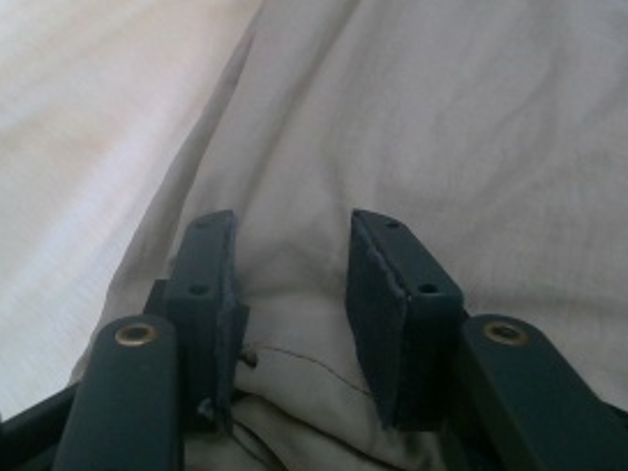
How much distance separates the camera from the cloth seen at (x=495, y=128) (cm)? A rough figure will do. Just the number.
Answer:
15
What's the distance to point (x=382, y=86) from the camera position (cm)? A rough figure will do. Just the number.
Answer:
15
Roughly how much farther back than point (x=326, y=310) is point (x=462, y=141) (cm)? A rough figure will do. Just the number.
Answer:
4
